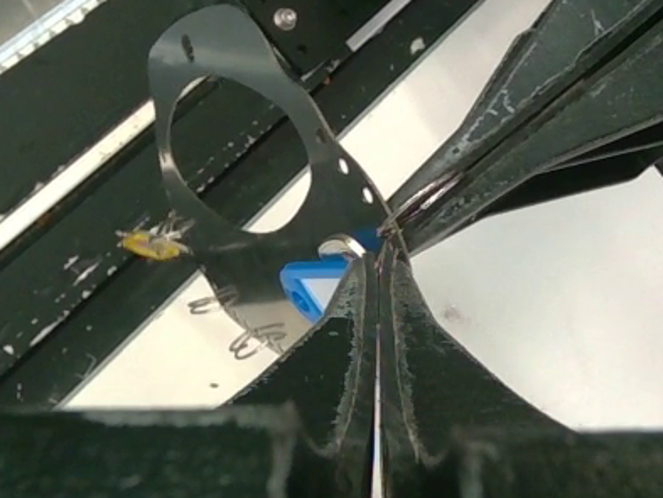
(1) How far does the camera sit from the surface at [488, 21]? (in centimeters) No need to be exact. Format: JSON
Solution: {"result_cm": 53}
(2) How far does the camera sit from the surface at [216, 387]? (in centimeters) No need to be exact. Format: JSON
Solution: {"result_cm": 45}
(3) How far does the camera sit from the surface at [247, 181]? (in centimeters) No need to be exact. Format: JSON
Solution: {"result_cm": 46}
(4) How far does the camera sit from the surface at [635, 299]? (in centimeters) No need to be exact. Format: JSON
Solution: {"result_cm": 59}
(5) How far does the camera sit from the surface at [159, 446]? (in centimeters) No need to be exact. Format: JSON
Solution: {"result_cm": 3}
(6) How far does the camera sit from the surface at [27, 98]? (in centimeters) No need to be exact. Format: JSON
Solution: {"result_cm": 40}
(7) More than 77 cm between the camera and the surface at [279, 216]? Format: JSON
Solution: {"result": false}
